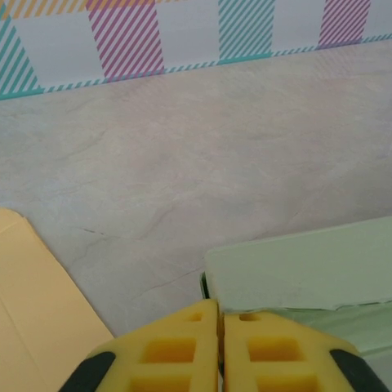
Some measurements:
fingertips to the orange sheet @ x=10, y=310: 7.1 inches.
